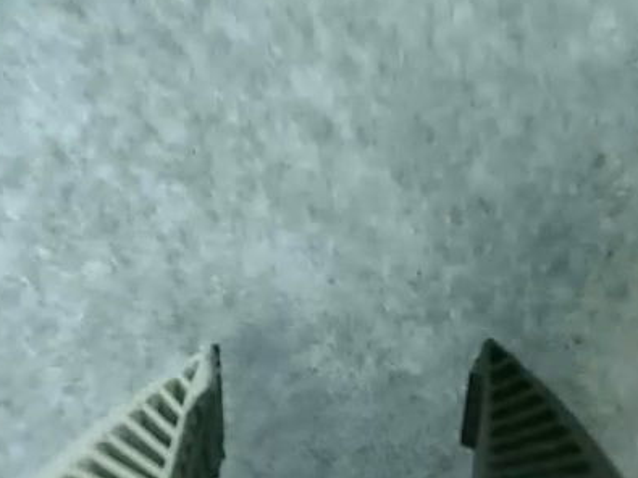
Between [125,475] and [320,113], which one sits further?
[320,113]

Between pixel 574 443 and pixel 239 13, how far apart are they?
3.48 inches

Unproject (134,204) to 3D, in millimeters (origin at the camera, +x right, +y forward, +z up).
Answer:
(-32, 127, 6)

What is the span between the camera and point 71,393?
12.5cm

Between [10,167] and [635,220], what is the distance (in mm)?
114

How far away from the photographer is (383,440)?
0.437 feet

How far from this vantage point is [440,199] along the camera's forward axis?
0.444 ft

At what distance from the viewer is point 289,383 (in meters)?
0.131

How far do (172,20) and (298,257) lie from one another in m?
0.046

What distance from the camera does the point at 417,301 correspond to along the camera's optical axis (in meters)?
0.134

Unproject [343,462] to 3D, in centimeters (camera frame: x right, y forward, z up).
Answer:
(0.4, 13.2, -4.1)

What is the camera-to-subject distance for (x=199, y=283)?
0.128 m

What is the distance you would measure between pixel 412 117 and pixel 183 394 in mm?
65

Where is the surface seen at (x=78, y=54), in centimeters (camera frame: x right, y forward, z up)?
(-4.1, 12.5, 3.1)

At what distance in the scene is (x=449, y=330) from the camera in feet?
0.444

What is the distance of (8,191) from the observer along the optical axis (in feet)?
0.405

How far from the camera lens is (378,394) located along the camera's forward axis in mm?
133

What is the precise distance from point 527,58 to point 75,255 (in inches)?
3.51

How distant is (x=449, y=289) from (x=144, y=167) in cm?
5.9

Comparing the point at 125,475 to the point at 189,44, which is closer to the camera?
the point at 125,475
